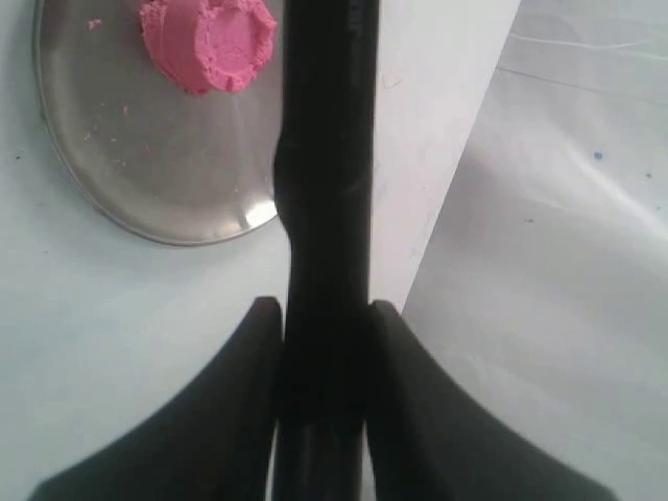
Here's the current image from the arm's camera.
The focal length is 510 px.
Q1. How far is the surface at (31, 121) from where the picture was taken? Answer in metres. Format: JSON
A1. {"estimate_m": 0.279}

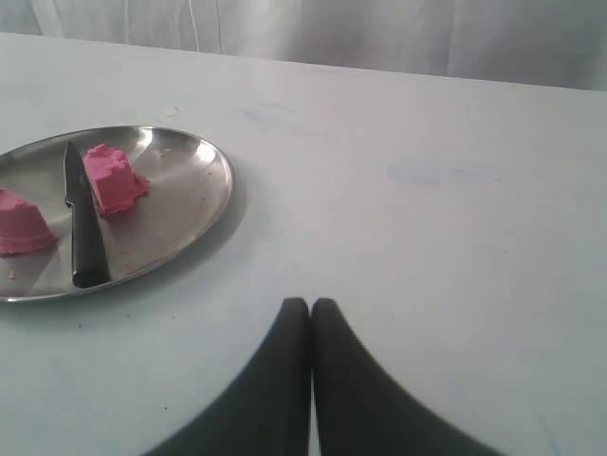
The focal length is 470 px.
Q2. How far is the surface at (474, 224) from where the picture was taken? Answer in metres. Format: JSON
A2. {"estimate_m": 0.411}

